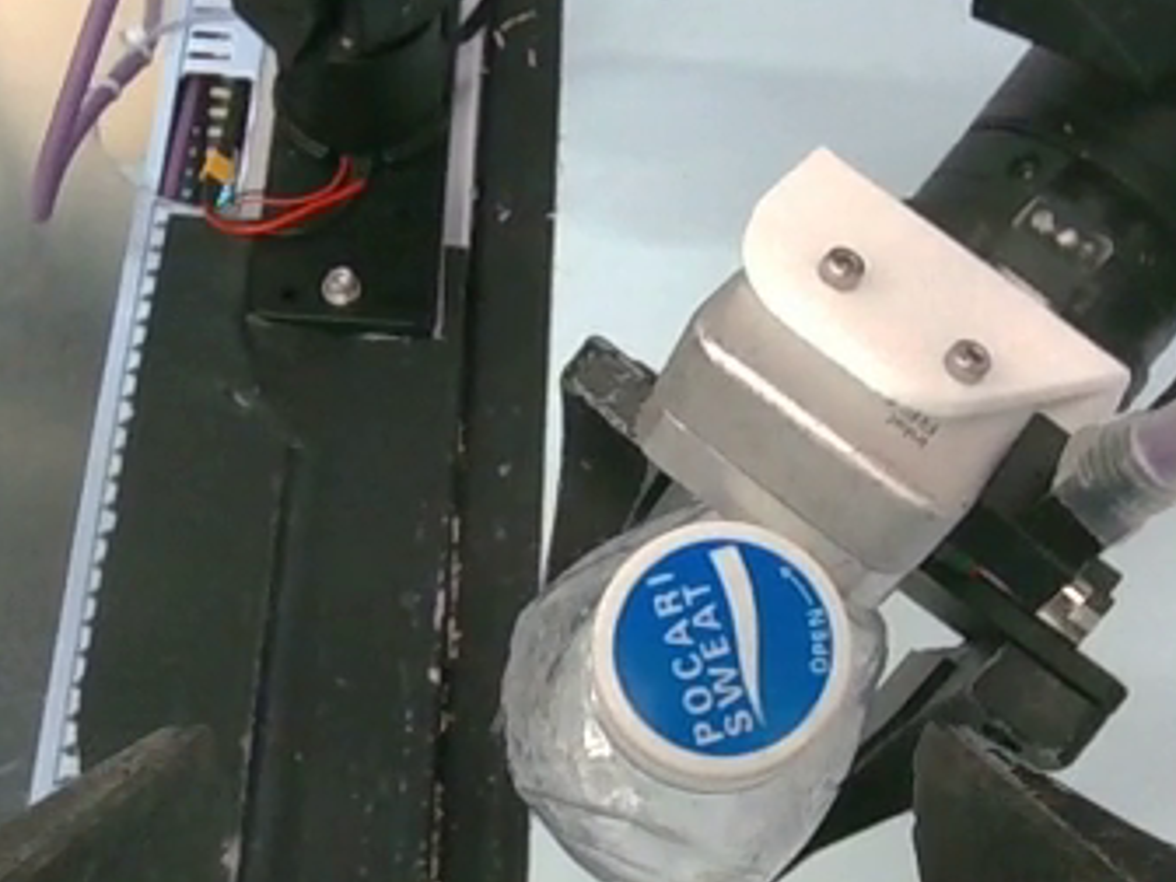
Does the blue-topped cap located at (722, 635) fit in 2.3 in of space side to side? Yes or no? yes
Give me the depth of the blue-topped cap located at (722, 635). From where the picture was taken, the blue-topped cap located at (722, 635) is about 15.3 cm away.
